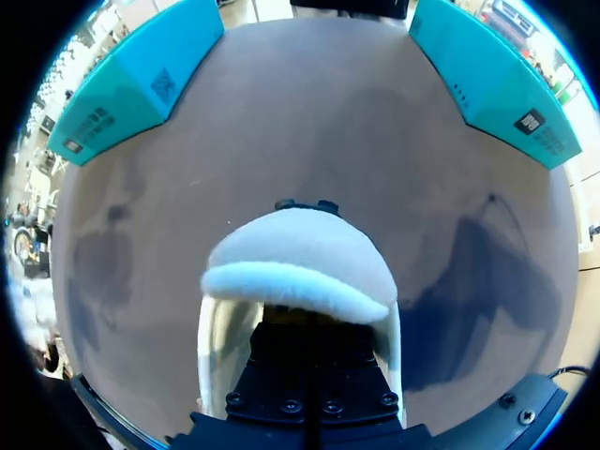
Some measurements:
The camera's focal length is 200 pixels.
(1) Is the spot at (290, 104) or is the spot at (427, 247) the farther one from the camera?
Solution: the spot at (290, 104)
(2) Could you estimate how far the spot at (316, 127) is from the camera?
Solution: 17.3 cm
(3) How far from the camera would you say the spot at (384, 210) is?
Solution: 15.9 cm
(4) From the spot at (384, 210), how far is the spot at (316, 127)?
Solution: 10.1 cm
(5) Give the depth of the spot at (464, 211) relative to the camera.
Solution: 15.9 cm
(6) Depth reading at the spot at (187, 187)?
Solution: 16.4 cm
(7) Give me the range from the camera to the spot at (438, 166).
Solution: 16.7 cm
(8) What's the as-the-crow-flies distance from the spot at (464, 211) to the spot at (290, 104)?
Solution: 21.4 cm
